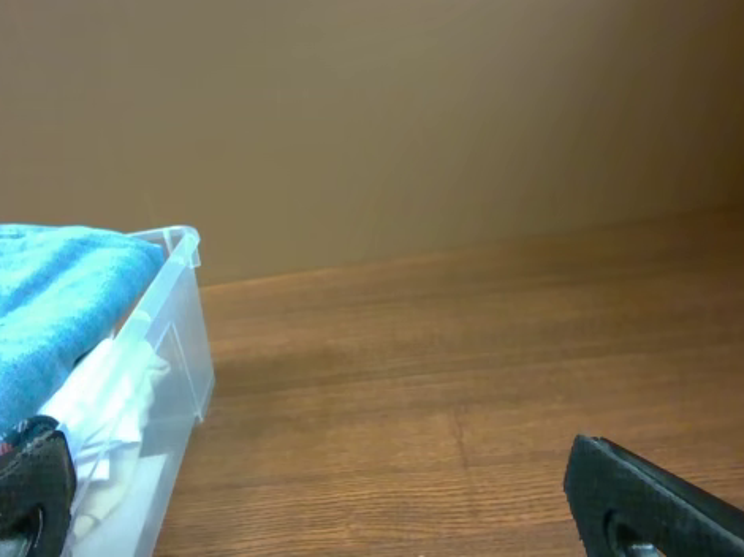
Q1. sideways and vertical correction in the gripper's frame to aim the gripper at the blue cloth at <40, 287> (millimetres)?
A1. Left 208 millimetres and down 90 millimetres

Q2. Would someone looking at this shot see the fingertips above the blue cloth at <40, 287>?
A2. No

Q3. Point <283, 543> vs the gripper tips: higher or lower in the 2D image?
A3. Lower

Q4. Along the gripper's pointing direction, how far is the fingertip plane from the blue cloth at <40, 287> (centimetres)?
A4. Approx. 25.0 centimetres

